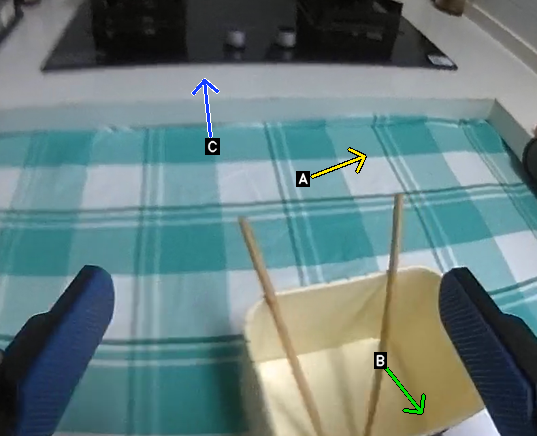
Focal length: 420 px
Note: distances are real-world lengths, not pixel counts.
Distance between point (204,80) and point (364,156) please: Around 259 millimeters
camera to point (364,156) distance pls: Around 587 millimeters
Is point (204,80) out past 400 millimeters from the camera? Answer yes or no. Yes
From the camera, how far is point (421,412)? Around 346 millimeters
